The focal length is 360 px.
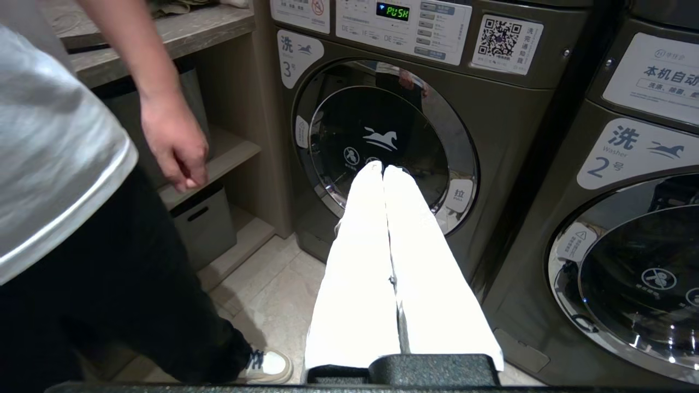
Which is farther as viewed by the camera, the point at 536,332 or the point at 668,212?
the point at 536,332

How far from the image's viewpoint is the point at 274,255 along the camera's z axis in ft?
4.71

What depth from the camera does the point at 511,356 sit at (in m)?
1.09

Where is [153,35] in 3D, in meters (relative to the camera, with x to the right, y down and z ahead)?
(-0.209, -0.175, 0.382)

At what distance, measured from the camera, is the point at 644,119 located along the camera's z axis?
0.56 m

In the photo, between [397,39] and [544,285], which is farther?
[544,285]

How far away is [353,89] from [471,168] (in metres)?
0.33

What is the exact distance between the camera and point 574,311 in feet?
2.79

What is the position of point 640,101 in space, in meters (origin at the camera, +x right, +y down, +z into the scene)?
(0.452, -0.153, 0.554)

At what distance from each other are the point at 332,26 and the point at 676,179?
0.69 meters

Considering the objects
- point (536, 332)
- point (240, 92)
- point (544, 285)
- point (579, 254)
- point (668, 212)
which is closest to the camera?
point (668, 212)

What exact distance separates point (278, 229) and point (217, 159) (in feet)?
1.42

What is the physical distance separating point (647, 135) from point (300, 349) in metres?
1.05

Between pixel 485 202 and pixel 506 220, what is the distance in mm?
95

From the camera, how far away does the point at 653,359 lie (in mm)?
806

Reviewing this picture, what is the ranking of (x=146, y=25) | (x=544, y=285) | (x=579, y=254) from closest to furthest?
1. (x=146, y=25)
2. (x=579, y=254)
3. (x=544, y=285)

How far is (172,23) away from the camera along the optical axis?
0.81 meters

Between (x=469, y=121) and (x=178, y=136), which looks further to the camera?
(x=469, y=121)

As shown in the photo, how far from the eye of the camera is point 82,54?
690 mm

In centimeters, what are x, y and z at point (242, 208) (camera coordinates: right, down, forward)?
(-45.9, 3.7, 154.3)

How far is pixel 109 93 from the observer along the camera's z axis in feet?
2.66

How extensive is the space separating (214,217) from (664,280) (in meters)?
1.21

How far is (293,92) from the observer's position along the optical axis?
3.127 feet
